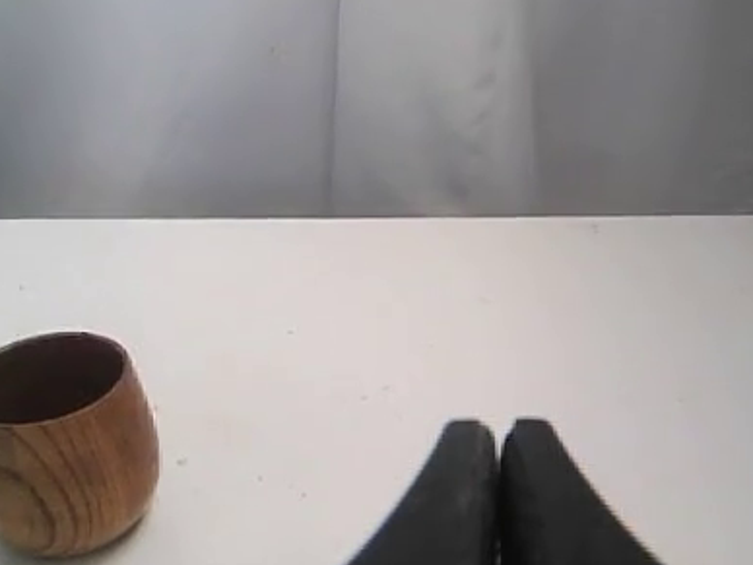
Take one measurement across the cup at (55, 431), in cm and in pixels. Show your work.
Physical size ≈ 9.7 cm
Endpoints: (37, 337), (80, 554)
Apparent size = √((80 − 37)² + (554 − 337)²) = 221 px
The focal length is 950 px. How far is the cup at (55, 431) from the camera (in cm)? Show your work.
Depth = focal length × physical size ÷ apparent size = 950 × 9.7 ÷ 221 = 41.7 cm
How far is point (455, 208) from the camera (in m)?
0.930
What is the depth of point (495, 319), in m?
0.623
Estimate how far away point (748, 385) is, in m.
0.575
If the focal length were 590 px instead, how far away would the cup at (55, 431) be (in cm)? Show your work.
Depth = focal length × physical size ÷ apparent size = 590 × 9.7 ÷ 221 = 25.9 cm
